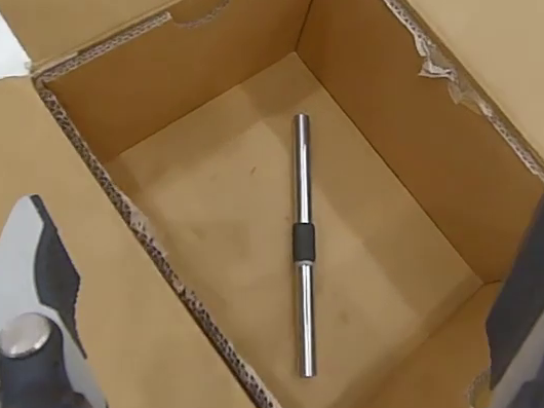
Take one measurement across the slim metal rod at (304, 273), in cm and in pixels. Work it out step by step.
Actual span ≈ 21.7 cm
Endpoints: (303, 113), (305, 377)
Span in pixels = √((305 - 303)² + (377 - 113)²) = 264 px
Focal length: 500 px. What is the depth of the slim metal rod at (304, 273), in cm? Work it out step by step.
Distance = focal length × actual span / span in pixels = 500 × 21.7 / 264 = 41.1 cm
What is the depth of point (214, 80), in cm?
43.1
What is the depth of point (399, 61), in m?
0.38
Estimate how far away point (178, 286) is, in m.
0.25
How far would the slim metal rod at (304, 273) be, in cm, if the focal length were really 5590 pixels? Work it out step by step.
Distance = focal length × actual span / span in pixels = 5590 × 21.7 / 264 = 459.5 cm
